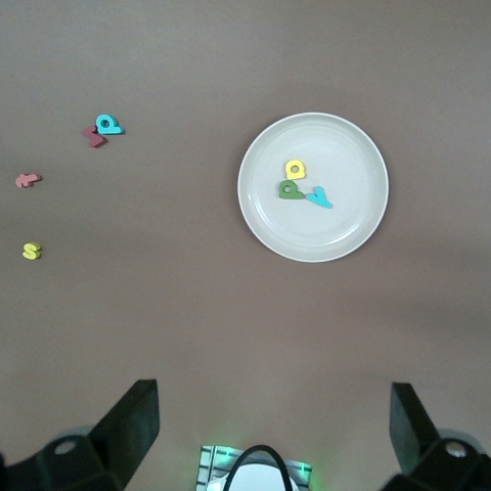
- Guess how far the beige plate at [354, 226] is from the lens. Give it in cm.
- about 55 centimetres
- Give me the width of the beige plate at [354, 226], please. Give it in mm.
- about 199 millimetres
